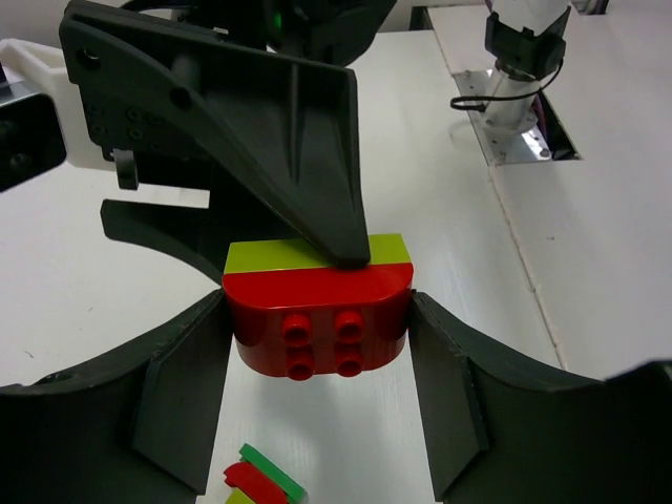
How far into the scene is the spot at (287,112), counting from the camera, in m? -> 0.156 metres
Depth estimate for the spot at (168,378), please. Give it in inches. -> 3.6 inches
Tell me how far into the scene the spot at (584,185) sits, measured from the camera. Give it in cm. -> 52.9 centimetres
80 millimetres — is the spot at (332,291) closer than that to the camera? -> no
